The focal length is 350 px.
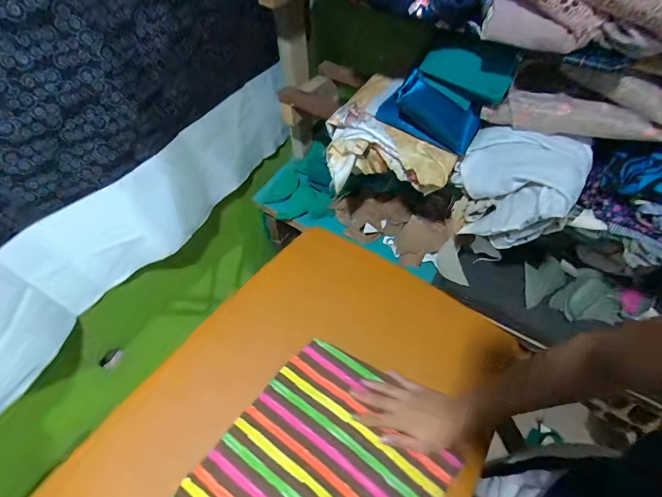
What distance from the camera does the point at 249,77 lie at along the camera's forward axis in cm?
82.7

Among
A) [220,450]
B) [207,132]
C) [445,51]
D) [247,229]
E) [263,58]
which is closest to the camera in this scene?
[220,450]

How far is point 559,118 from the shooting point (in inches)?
20.12

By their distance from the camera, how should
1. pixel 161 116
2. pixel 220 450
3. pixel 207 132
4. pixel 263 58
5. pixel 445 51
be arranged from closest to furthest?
pixel 220 450 < pixel 445 51 < pixel 161 116 < pixel 263 58 < pixel 207 132

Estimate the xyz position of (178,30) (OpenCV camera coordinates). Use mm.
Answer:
(-269, -384, 618)

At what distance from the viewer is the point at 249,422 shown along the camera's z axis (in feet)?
1.660

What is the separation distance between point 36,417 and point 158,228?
0.600 metres

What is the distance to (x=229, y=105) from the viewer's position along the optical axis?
889 millimetres

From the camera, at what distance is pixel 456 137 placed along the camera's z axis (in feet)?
1.985

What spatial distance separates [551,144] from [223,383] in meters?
0.767

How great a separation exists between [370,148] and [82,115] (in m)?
0.471

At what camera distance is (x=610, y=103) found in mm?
489

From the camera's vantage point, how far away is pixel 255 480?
1.524 ft

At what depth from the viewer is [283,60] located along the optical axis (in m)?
0.832

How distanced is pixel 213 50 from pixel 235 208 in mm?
515

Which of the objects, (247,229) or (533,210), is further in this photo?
(247,229)

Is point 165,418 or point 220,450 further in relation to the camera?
point 165,418

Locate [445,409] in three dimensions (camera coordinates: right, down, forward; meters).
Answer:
(0.162, 0.228, 0.494)

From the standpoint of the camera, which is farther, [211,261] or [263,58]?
[211,261]

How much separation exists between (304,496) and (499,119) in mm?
617

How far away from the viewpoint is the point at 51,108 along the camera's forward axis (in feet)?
1.655

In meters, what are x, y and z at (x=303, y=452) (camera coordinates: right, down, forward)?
(-0.038, 0.284, 0.488)

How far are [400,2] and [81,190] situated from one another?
577mm
